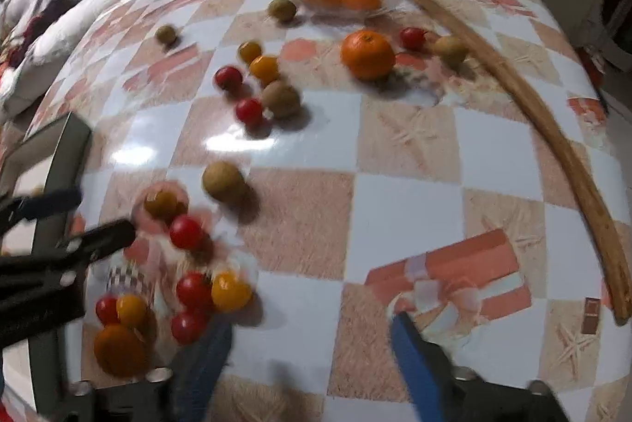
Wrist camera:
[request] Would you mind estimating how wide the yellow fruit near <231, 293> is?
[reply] My estimate is 2.2 cm.
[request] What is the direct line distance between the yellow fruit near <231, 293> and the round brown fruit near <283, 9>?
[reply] 23.6 cm or so.
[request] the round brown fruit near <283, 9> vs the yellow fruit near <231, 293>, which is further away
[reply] I think the round brown fruit.
